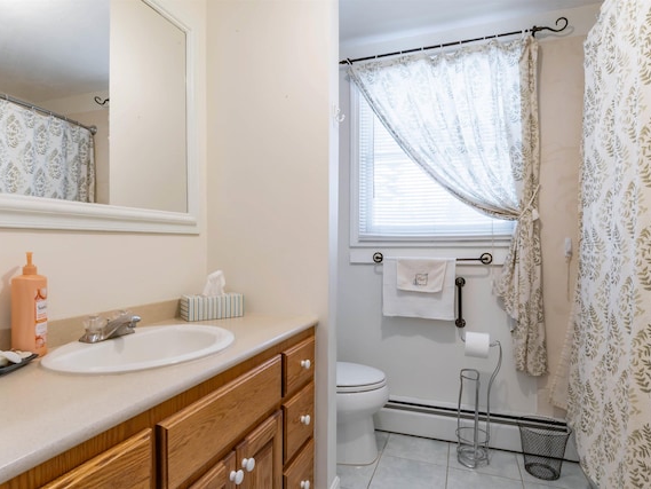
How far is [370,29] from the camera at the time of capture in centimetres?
222

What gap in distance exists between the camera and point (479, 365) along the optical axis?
213 centimetres

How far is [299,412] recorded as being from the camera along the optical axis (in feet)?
4.20

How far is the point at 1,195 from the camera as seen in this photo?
91 centimetres

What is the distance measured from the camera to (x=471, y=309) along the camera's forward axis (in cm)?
215

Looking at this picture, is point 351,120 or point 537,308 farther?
point 351,120

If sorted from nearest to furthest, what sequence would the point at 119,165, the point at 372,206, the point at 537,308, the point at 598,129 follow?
1. the point at 119,165
2. the point at 598,129
3. the point at 537,308
4. the point at 372,206

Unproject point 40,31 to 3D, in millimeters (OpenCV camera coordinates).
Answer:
(-779, -583, 1022)

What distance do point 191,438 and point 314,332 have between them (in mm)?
718

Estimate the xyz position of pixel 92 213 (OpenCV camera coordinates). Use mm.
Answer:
(-697, -92, 1115)

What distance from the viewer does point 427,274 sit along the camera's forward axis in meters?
2.15

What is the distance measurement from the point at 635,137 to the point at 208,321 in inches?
64.2

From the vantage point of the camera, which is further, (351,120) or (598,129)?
(351,120)

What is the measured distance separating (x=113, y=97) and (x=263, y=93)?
1.86 feet

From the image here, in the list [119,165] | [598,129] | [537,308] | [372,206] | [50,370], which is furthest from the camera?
[372,206]

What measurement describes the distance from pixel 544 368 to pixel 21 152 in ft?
7.75

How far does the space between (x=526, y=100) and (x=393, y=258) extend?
44.3 inches

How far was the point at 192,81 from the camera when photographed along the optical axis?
154cm

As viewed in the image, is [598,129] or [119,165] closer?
[119,165]

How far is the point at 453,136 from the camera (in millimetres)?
2156

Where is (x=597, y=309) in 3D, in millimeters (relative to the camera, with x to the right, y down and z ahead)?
(1151, 275, 1566)

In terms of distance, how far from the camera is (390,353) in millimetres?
2301

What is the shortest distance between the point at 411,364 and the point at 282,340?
135 centimetres
